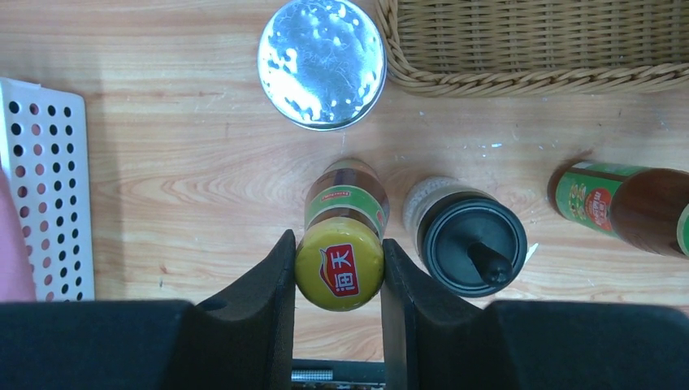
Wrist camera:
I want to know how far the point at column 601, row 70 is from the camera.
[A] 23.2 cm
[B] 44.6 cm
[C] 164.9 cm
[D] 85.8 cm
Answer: [A]
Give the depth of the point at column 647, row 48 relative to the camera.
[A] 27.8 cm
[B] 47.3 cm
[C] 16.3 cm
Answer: [A]
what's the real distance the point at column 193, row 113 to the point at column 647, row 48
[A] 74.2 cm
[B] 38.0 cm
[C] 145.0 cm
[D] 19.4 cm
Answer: [B]
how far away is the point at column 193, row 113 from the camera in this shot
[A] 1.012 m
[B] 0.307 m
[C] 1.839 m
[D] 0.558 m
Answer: [B]
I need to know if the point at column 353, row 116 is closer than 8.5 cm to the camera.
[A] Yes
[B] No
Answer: [B]
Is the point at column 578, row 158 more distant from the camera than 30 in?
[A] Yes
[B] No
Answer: [B]
